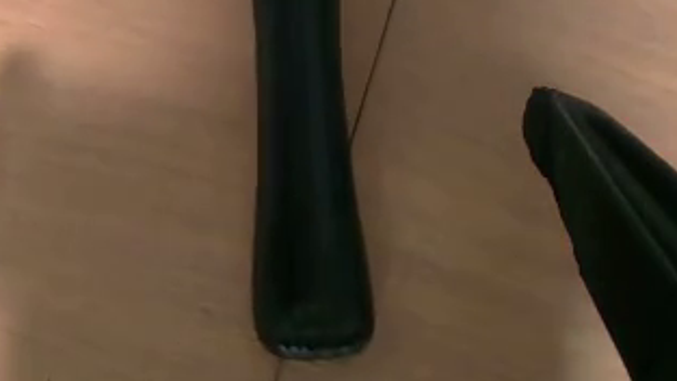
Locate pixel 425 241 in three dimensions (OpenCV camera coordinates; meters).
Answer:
(0.018, 0.010, 0.159)

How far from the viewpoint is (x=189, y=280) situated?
151 mm

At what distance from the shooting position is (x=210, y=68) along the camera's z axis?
153 millimetres

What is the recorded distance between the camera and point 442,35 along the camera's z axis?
0.526ft

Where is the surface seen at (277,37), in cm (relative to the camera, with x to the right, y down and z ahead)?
(-1.3, -3.2, 14.5)

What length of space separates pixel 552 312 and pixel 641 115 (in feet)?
0.15

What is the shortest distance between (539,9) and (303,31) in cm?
5.4

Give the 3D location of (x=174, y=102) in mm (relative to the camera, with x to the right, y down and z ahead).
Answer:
(-36, -19, 152)

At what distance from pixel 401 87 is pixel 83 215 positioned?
75 mm

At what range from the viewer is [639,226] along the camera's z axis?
0.341 feet

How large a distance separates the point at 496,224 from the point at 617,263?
5.4 cm

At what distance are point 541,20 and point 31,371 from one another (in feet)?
0.44

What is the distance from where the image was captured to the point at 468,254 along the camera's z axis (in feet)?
0.53

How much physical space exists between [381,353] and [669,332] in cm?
6.7

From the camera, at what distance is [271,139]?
145mm

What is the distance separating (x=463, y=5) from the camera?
161 millimetres

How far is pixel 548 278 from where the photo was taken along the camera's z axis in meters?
0.16

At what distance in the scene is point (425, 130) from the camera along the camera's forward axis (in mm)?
159
